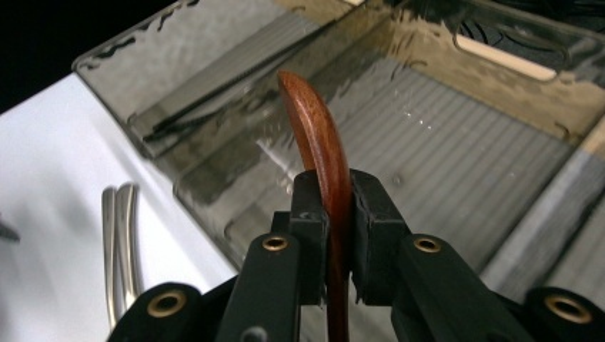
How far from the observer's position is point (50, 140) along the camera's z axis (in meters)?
0.341

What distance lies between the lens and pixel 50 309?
0.239 metres

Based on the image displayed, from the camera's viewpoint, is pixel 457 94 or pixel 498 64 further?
pixel 457 94

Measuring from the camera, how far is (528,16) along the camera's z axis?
216 mm

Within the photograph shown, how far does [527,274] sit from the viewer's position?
0.196m

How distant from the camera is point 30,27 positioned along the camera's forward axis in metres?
0.446

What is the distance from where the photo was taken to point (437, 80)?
294mm

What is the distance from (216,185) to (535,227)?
236 millimetres

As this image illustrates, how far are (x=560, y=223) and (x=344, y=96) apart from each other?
0.604ft

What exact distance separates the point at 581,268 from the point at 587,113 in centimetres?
11.1

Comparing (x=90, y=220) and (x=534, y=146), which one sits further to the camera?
(x=90, y=220)

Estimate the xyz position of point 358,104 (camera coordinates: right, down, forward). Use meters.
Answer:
(0.053, -0.061, 0.288)

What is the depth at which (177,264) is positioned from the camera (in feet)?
0.790

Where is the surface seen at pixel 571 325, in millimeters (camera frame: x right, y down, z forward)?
(45, 26, 51)

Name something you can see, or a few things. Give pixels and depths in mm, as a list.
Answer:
- curved spoon-like utensil (324, 136): 87 mm

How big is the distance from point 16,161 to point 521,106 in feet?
1.633

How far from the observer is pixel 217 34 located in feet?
1.144

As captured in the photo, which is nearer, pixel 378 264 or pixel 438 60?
pixel 378 264
